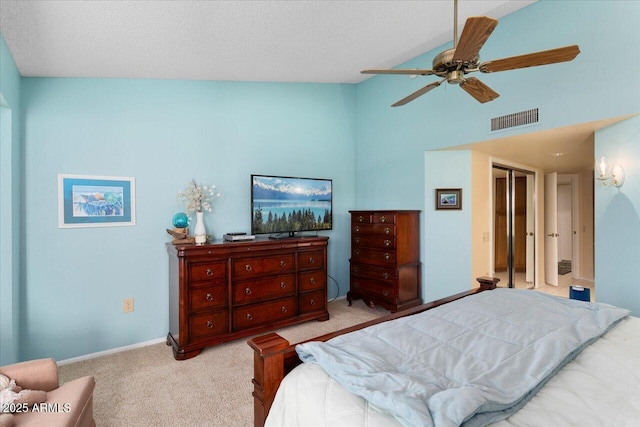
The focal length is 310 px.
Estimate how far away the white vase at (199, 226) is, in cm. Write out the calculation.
Edge pixels: (198, 211), (201, 244)
True size: about 33.6 cm
Apparent size = sqrt((201 - 198)^2 + (244 - 211)^2) = 33 px
Depth = focal length * true size / apparent size = 310 * 33.6 / 33 = 315.6 cm
